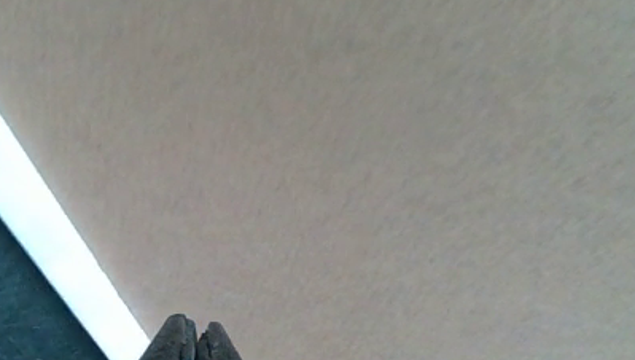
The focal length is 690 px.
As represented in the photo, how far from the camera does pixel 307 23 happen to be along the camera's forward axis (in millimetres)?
135

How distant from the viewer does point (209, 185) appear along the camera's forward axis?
175mm

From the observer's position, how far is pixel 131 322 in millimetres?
249

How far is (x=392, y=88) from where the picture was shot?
0.141 meters

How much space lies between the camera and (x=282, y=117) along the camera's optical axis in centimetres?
15.2

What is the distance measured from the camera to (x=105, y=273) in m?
0.230

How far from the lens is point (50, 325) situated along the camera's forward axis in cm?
23.6

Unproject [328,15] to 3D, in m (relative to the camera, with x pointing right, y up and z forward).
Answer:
(0.001, 0.030, 0.133)

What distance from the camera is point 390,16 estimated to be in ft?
0.427

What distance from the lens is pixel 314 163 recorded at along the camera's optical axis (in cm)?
15.9
